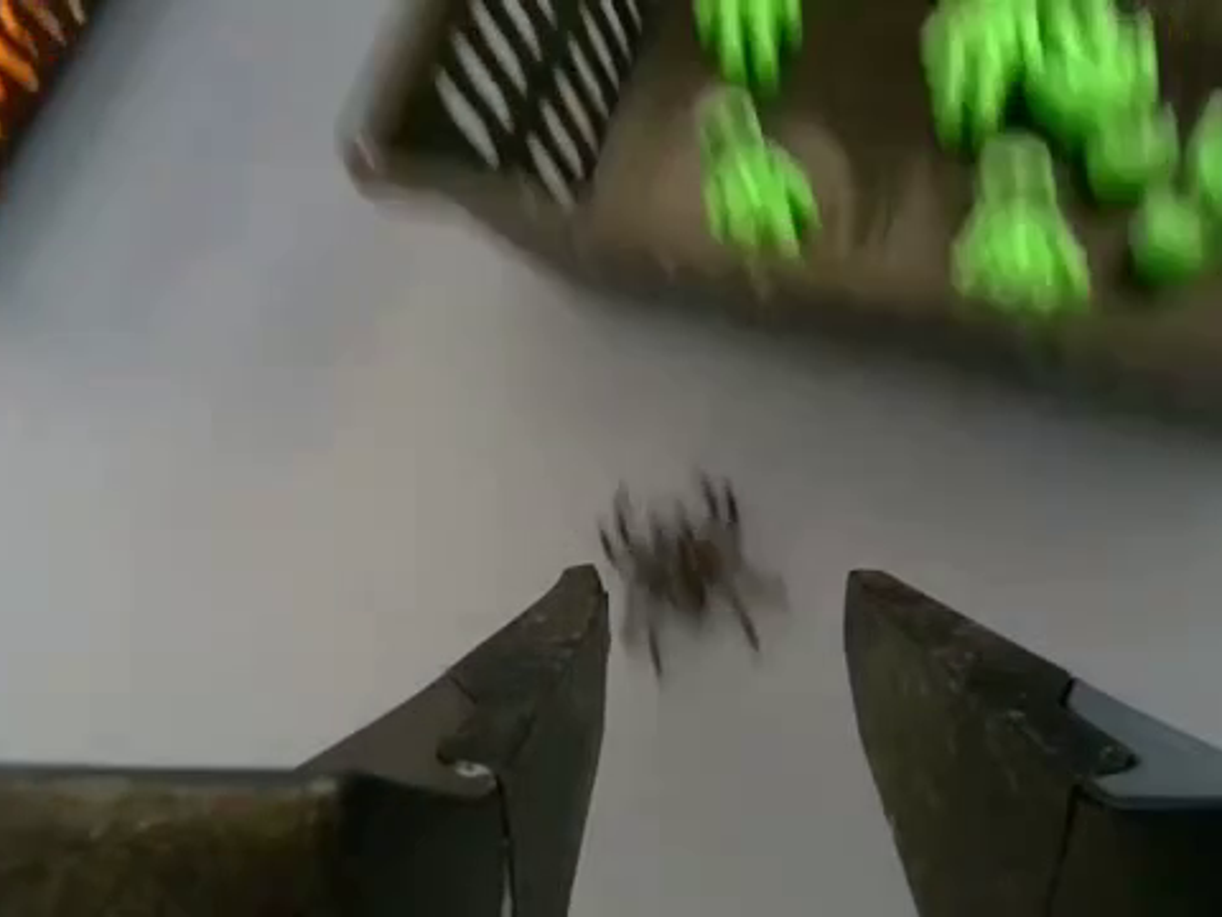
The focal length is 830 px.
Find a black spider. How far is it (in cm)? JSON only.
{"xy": [678, 561], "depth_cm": 14.7}
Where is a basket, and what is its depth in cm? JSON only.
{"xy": [525, 123], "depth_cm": 14.2}
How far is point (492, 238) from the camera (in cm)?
16.9
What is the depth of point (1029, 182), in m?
0.142
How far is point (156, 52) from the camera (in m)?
0.200
